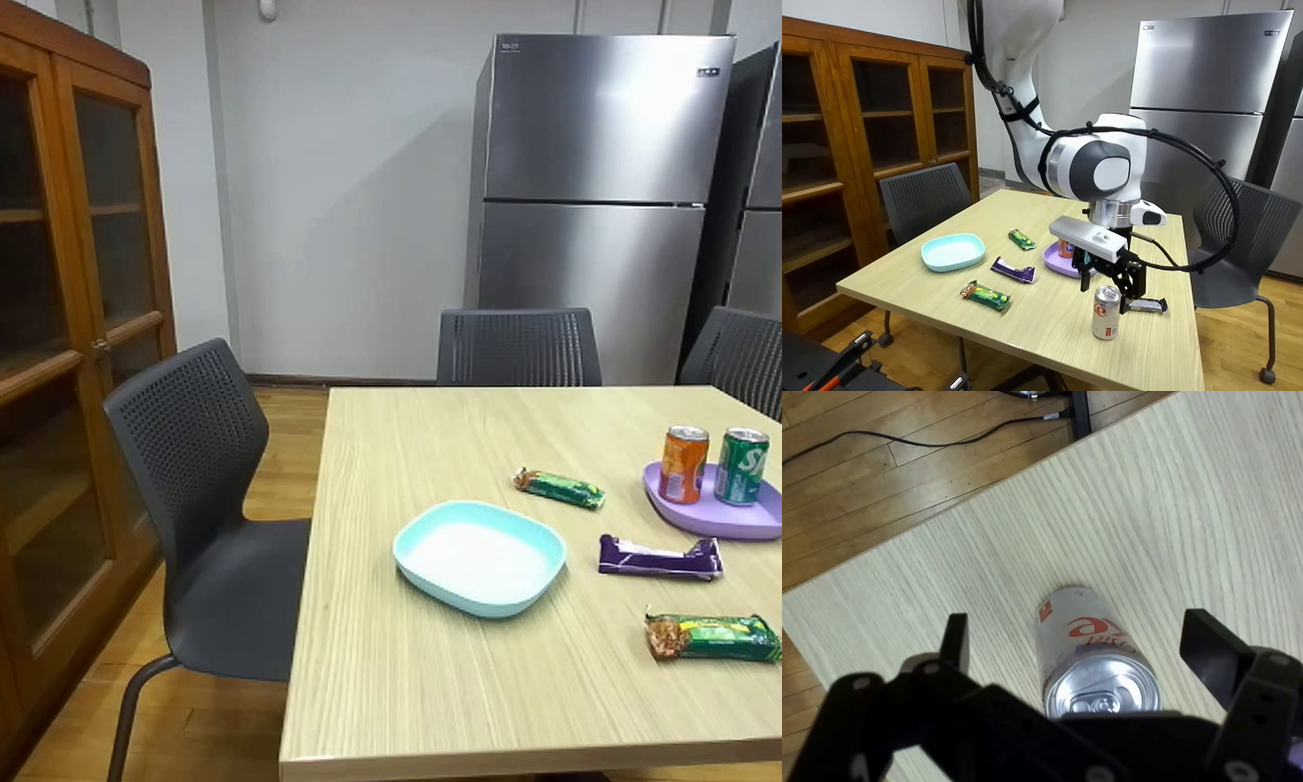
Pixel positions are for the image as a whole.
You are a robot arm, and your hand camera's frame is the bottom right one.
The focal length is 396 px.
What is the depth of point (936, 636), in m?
0.293
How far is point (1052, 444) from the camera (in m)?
0.929
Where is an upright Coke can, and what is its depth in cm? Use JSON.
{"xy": [1092, 654], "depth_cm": 18.1}
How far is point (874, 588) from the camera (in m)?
0.284
